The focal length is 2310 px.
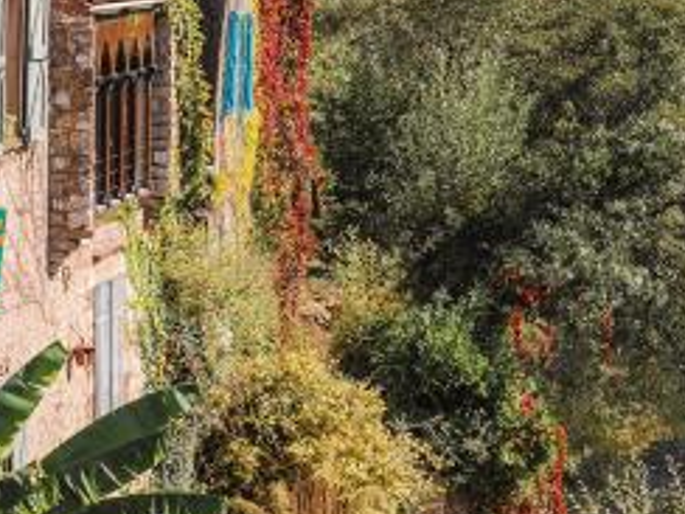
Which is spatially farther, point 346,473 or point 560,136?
point 560,136

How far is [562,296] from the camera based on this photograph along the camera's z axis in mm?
31976

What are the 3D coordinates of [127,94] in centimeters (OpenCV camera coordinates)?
(-202, -153, 2167)

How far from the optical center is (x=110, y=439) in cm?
1406

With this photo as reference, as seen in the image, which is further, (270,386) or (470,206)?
(470,206)

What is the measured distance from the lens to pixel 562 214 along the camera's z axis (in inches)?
1262

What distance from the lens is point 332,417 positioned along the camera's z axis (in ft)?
77.6

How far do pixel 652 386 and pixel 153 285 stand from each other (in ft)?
37.6

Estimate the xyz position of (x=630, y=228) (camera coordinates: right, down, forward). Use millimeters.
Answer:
(3927, -386, 31723)

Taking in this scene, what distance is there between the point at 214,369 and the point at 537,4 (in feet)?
47.5

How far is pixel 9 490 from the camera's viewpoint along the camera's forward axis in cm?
1342

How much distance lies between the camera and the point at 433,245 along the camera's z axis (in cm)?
3292

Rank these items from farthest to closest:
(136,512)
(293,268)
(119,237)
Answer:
(293,268), (119,237), (136,512)

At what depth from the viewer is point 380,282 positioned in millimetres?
31279

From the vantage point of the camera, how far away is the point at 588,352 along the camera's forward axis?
3198 cm

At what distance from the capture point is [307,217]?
31361 mm

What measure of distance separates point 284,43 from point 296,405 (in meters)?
8.47

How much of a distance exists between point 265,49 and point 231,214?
3.29 metres

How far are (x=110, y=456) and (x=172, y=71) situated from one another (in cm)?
962

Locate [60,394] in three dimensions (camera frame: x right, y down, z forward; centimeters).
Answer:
(-249, 121, 2033)

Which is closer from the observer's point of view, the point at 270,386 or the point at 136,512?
the point at 136,512

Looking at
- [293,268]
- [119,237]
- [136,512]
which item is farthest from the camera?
[293,268]

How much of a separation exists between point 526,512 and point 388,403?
2.32 metres
